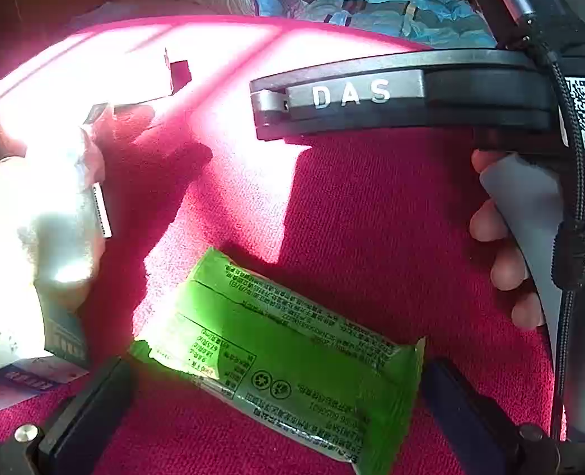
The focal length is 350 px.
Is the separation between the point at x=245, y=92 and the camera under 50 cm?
yes

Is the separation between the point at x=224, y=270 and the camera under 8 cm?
no

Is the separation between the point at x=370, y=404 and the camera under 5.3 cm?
no

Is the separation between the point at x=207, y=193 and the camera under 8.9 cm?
no

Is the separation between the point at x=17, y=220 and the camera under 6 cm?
no

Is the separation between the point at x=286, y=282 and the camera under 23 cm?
yes

